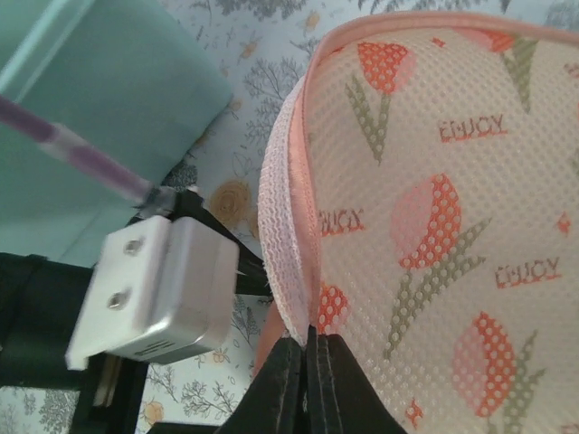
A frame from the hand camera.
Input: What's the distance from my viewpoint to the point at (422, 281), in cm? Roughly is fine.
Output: Approx. 13 centimetres
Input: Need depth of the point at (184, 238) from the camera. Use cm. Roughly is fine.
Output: Approx. 13 centimetres
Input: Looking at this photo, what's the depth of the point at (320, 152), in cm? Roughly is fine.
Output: Approx. 13 centimetres
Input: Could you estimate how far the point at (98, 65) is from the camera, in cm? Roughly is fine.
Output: Approx. 24 centimetres
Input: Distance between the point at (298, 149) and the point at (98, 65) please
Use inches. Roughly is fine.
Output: Approx. 8 inches
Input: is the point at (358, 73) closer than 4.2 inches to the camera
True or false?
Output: False
